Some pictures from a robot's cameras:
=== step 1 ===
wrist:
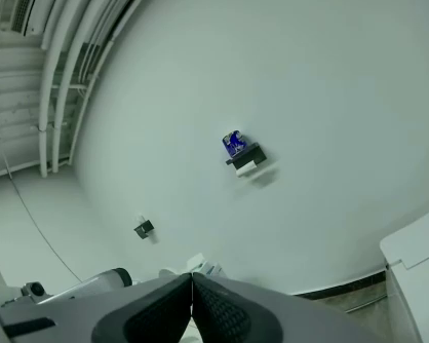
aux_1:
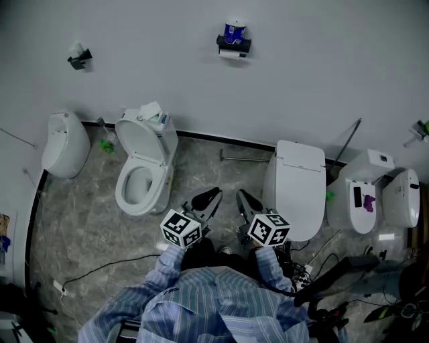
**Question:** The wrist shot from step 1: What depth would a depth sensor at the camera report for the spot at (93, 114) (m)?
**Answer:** 1.350 m.

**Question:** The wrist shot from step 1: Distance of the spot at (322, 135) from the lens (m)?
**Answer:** 0.652 m.

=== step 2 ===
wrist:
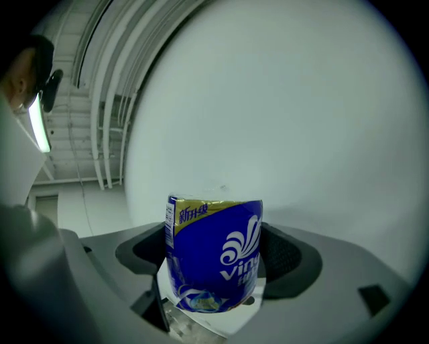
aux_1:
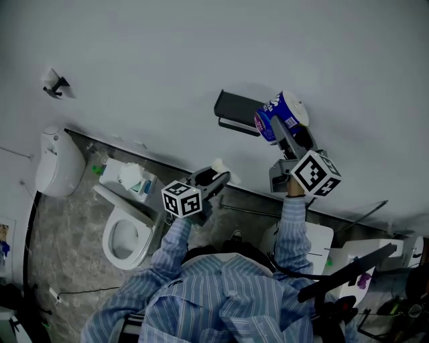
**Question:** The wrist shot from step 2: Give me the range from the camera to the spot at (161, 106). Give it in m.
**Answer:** 0.413 m.

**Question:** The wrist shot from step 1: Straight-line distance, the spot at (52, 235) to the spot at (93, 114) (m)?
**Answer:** 1.586 m.

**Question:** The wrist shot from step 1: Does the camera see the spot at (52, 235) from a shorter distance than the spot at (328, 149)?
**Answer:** No.

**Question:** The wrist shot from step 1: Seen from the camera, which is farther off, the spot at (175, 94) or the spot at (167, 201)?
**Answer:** The spot at (167, 201).

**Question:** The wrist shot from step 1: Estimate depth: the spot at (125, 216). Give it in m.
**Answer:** 1.460 m.

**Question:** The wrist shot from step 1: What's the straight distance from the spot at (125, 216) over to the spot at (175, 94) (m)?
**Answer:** 1.314 m.

